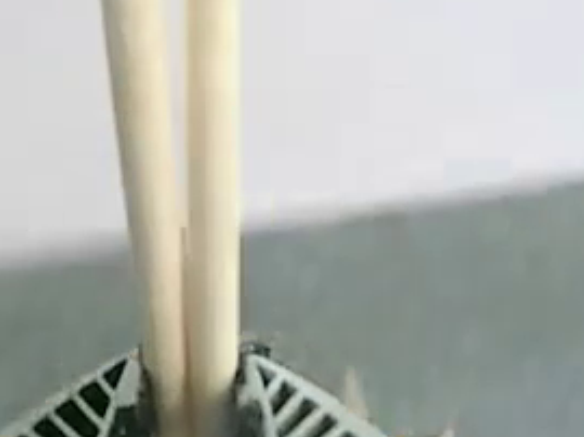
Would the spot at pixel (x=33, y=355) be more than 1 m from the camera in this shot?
No
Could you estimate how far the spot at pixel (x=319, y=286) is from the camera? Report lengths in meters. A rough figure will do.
About 0.51 m
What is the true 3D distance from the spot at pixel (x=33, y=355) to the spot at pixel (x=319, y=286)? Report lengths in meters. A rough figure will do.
About 0.15 m
